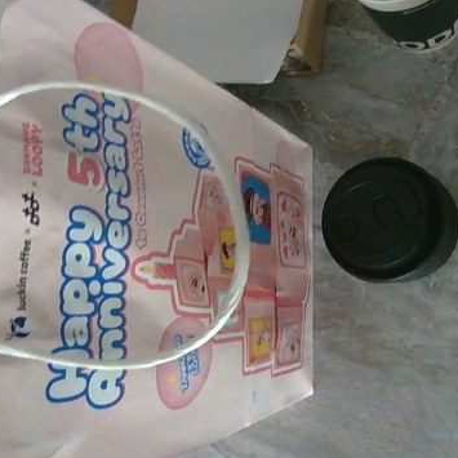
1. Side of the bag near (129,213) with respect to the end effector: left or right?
left
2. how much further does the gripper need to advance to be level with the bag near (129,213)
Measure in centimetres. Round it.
14 cm
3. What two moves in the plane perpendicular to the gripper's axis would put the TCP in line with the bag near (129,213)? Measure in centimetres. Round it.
left by 5 cm; down by 3 cm
